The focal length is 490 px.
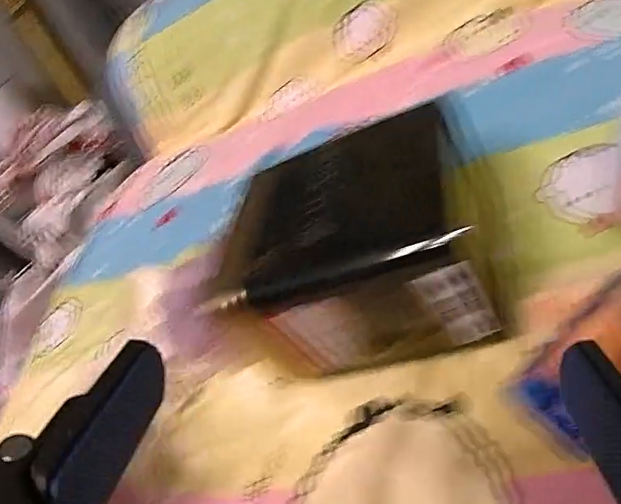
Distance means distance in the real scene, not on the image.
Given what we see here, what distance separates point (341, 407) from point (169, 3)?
667mm

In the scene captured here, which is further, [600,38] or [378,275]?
[600,38]

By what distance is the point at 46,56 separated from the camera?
1.08 metres

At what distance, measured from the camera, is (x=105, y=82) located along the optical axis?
2.316 ft

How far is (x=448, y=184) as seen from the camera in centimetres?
21.5

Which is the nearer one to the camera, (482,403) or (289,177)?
(482,403)

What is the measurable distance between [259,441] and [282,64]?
495 mm

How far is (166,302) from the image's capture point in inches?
14.37

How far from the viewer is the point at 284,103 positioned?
2.053ft

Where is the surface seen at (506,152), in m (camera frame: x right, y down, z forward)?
(0.151, -0.076, 0.347)

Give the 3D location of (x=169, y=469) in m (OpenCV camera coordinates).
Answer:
(-0.105, 0.157, 0.315)

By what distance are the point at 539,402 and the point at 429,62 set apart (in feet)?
1.36

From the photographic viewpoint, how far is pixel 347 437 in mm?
265

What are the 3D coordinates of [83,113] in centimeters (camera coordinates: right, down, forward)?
(-41.4, -23.7, 78.0)

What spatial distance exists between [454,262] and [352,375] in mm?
120

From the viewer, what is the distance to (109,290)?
0.52 metres

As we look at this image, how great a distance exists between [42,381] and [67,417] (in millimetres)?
467

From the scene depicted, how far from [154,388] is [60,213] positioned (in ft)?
2.48

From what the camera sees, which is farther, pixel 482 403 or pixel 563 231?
pixel 563 231

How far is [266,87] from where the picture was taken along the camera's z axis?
0.64m

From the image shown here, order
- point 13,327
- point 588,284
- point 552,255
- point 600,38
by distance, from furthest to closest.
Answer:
point 13,327
point 600,38
point 552,255
point 588,284

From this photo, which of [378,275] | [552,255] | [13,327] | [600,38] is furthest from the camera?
[13,327]

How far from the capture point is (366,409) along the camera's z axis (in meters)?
0.27
